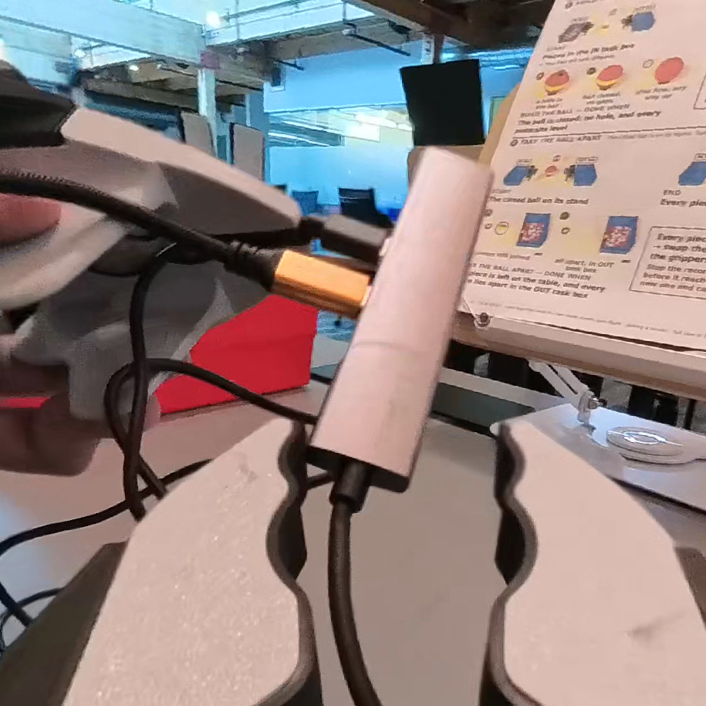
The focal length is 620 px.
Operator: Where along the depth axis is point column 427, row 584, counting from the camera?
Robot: 29.5 centimeters
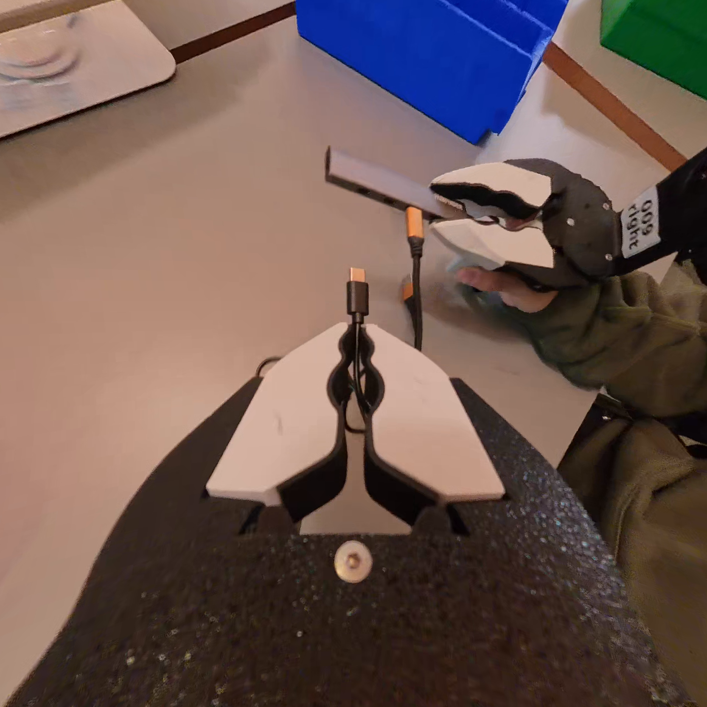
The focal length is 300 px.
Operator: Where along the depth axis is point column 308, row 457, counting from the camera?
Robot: 7.0 centimeters
